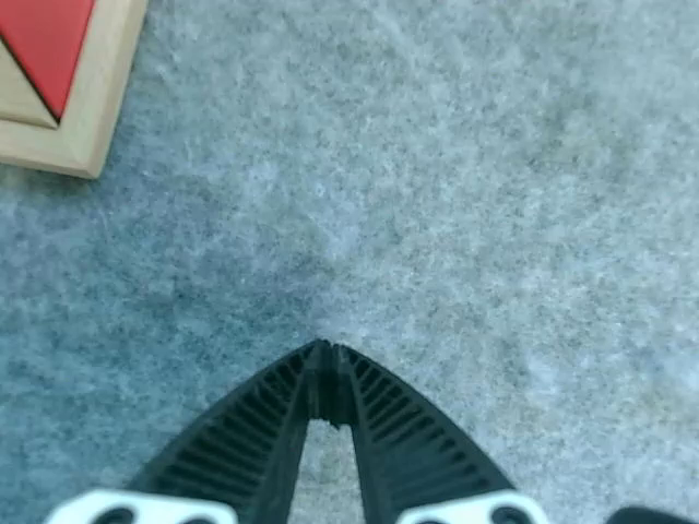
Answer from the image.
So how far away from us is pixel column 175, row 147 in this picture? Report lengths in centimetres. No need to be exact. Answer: Roughly 14 centimetres.
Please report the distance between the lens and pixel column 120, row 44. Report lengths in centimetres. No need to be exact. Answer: Roughly 13 centimetres.
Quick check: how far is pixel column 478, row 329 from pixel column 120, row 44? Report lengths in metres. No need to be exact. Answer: Roughly 0.12 metres.
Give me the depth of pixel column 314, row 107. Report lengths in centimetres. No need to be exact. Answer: Roughly 14 centimetres.
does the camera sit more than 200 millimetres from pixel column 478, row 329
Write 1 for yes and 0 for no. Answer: 0
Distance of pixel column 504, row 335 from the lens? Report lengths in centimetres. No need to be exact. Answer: Roughly 14 centimetres.
